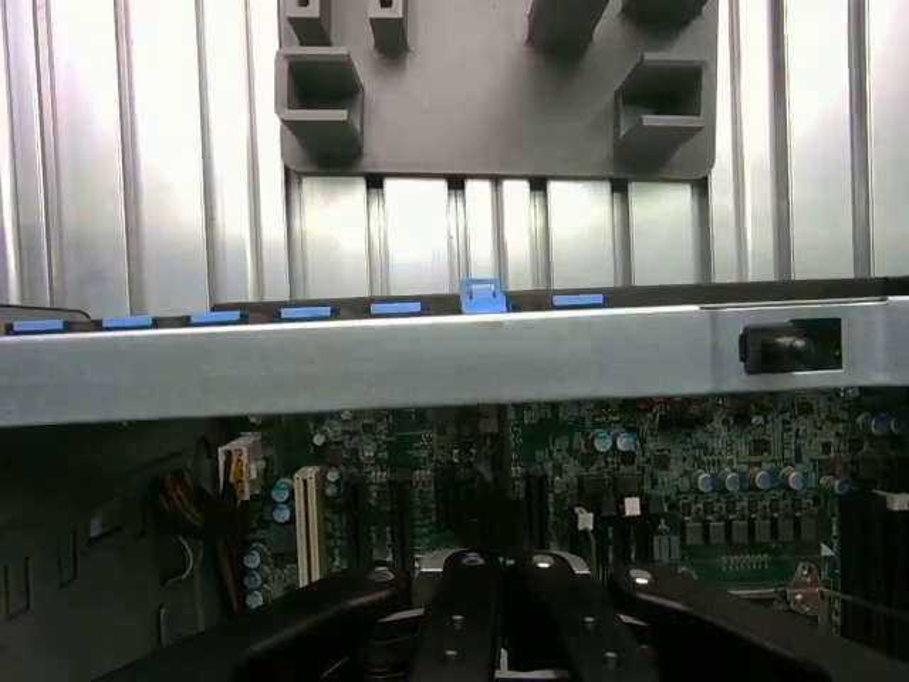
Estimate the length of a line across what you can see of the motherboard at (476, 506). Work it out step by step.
Real size ≈ 27.1 cm
Edges: (244, 517), (847, 490)
Size in pixels = sqrt((847 - 244)^2 + (517 - 490)^2) = 604 px
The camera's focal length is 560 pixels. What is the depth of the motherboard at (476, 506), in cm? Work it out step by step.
Depth = focal length * real size / size in pixels = 560 * 27.1 / 604 = 25.1 cm
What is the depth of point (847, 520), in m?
0.252
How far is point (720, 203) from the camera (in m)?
0.271
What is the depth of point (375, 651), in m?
0.096
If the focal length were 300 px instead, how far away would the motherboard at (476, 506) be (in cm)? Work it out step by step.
Depth = focal length * real size / size in pixels = 300 * 27.1 / 604 = 13.5 cm
